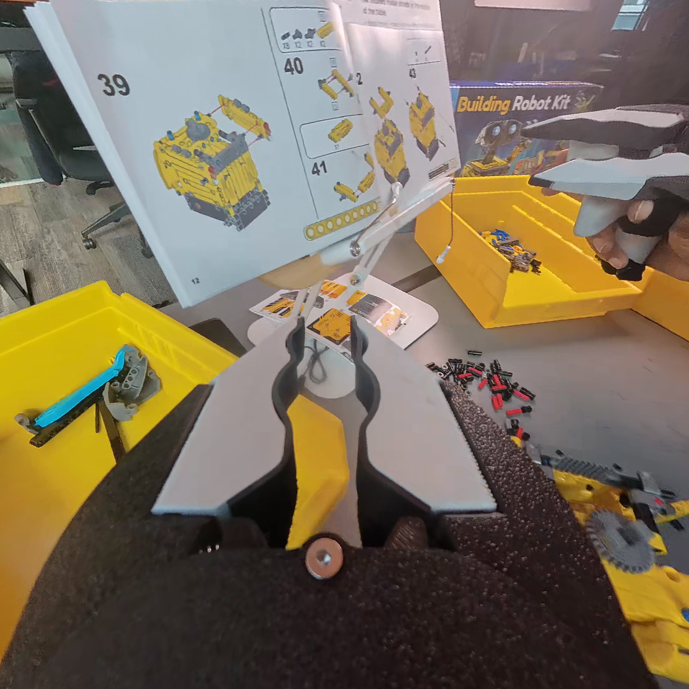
> Could you check if the spot at pixel (656, 122) is closer to the camera than 100 millimetres?
a: Yes b: No
b
> Depth comparison between the spot at pixel (671, 542) and the spot at pixel (680, 97): which is farther?
a: the spot at pixel (680, 97) b: the spot at pixel (671, 542)
a
> Which has the larger depth value, the spot at pixel (421, 192) or the spot at pixel (584, 209)?
a: the spot at pixel (584, 209) b: the spot at pixel (421, 192)
b
> Judge whether the spot at pixel (531, 575) lies more than 100 millimetres away from the camera.
a: Yes b: No
b
> Give me the range from the camera to the spot at pixel (133, 621).
a: 43 millimetres b: 93 millimetres c: 204 millimetres
a
